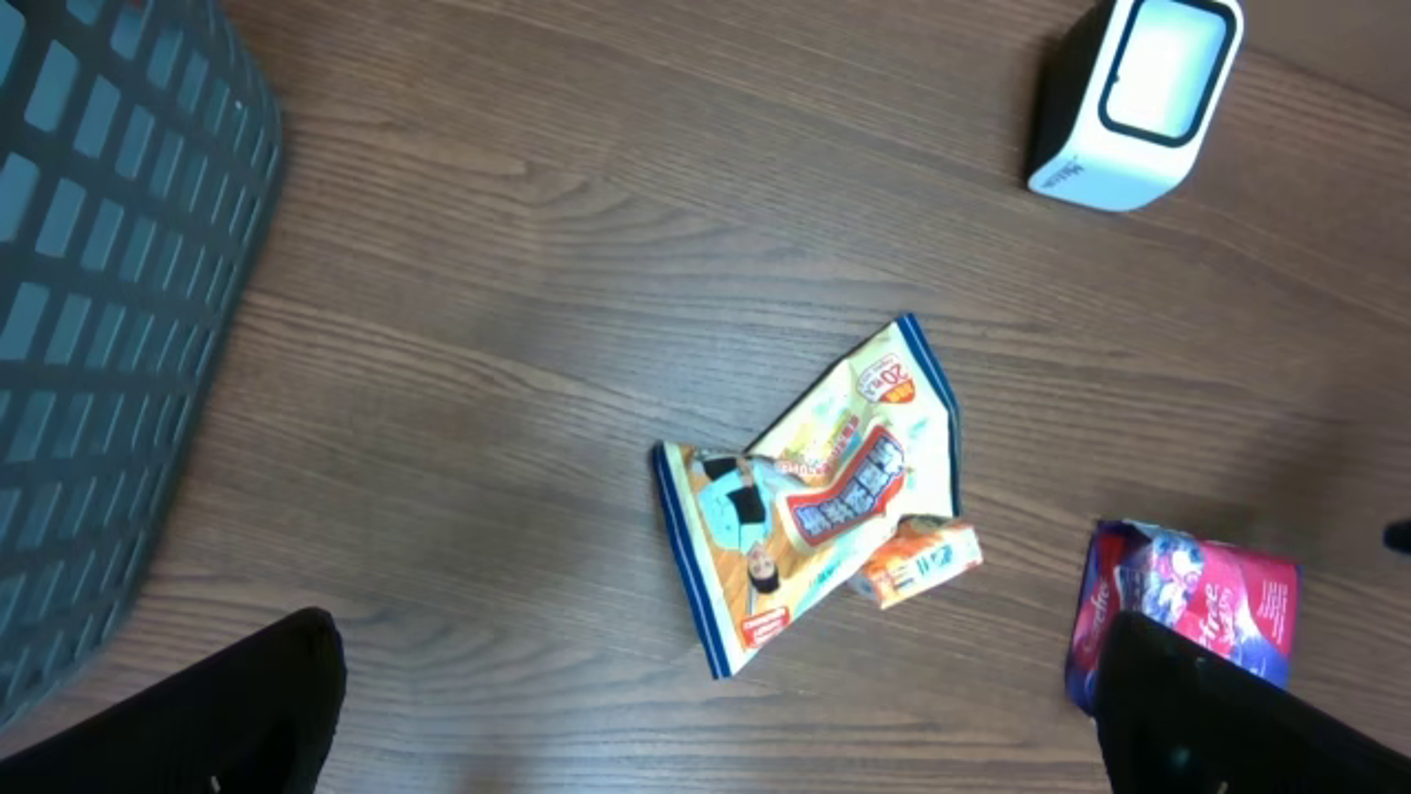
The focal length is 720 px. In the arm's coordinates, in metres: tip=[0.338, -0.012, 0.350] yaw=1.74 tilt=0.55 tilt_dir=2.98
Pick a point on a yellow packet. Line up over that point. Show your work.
Yellow packet: pixel (781, 510)
Where the gripper would land: (594, 483)
Offset right in the picture ≈ 0.106 m
Offset up in the picture ≈ -0.013 m
Picture right, in the arm's axes = (cos(yaw), sin(yaw)) = (cos(1.74), sin(1.74)) = (-0.168, 0.986)
Picture up, in the arm's axes = (-sin(yaw), cos(yaw)) = (-0.986, -0.168)
Move = offset right × picture right + offset up × picture up = 0.106 × (-0.168, 0.986) + (-0.013) × (-0.986, -0.168) = (-0.005, 0.107) m
Target = tip + move = (0.338, -0.012) + (-0.005, 0.107) = (0.333, 0.095) m
Length of the move = √((-0.005)² + 0.107²) = 0.107 m
Lined up before the move (within 0.02 m)? 0.107 ≥ 0.02, so no
